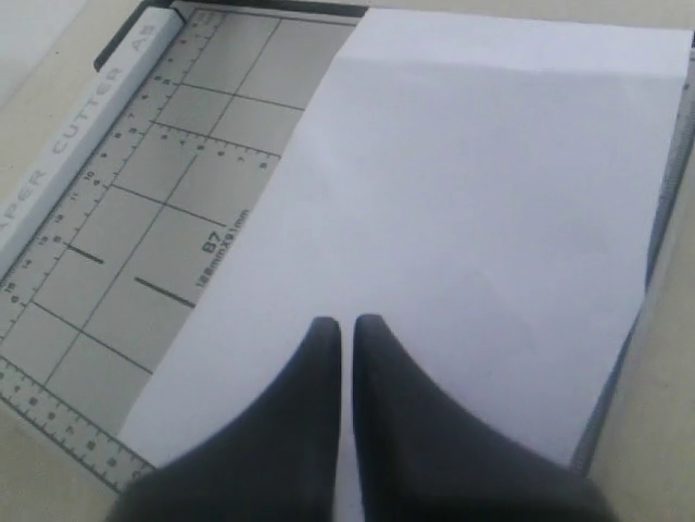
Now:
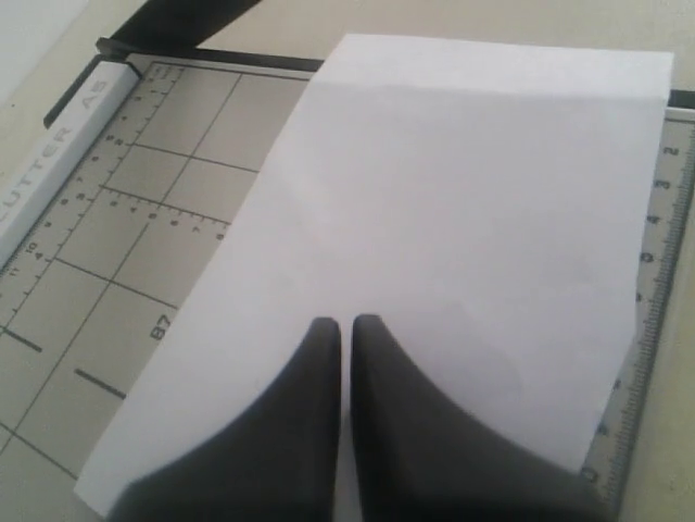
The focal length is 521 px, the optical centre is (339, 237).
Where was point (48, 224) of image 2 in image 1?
[104, 155]
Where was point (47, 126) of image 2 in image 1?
[97, 69]
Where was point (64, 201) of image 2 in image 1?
[118, 135]
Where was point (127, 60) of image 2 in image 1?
[172, 5]
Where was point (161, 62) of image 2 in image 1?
[204, 8]
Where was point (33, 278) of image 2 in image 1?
[92, 202]
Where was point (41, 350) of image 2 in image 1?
[103, 262]
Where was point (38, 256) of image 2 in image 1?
[96, 182]
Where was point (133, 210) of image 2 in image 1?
[182, 143]
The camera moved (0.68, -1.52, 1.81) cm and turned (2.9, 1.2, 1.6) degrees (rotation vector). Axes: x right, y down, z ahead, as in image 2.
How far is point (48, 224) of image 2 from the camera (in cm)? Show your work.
In image 1: (104, 155)
Lens distortion: small
Corrected for the turn = (104, 155) rotated by (-2.9, -1.2, -1.6) degrees = (90, 188)
Shift in x = 90 - 48 = 42 px
Pixels from centre = 90 - 339 = -249 px
Depth = (focal length · move right - pixels from centre · move ahead) / shift = (521 · 0.68 - (-249) · 1.81) / 42 = (354.28 - (-450.69)) / 42 = 804.97 / 42 = 19.2 cm
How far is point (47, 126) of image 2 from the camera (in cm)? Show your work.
In image 1: (97, 69)
Lens distortion: small
Corrected for the turn = (97, 69) rotated by (-2.9, -1.2, -1.6) degrees = (83, 103)
Shift in x = 83 - 47 = 36 px
Pixels from centre = 83 - 339 = -256 px
Depth = (focal length · move right - pixels from centre · move ahead) / shift = (521 · 0.68 - (-256) · 1.81) / 36 = (354.28 - (-463.36)) / 36 = 817.64 / 36 = 22.7 cm
